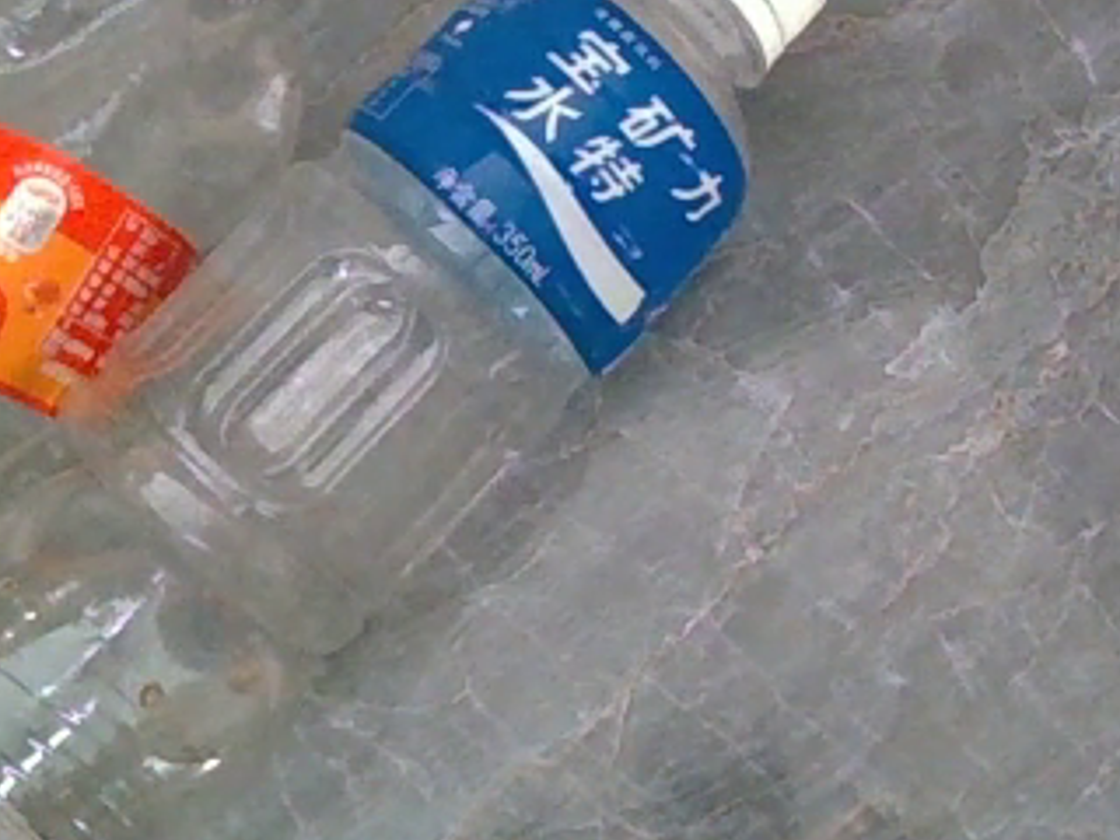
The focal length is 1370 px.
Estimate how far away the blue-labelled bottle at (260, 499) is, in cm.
23.2
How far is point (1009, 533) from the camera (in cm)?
27.6
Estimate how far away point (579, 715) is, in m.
0.267
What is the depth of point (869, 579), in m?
0.274
